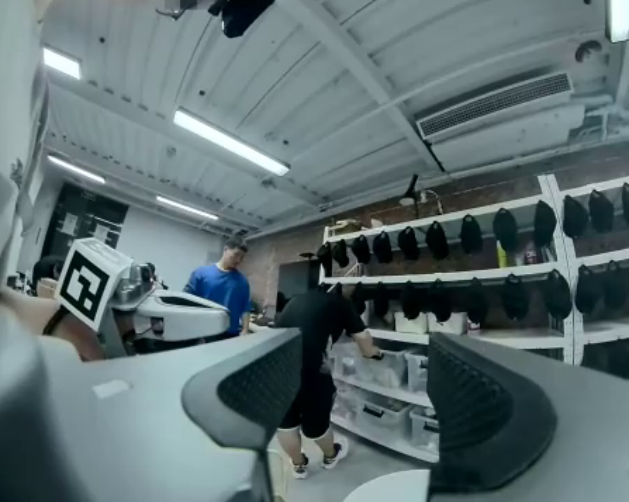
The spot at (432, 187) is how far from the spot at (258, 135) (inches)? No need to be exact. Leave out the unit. 82
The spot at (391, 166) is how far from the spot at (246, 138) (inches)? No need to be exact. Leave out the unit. 71
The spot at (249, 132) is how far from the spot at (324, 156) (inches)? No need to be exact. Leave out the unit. 36
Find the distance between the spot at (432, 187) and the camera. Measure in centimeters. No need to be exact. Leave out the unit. 204
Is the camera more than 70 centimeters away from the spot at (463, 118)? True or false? True
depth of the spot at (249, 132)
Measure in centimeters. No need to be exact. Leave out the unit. 222
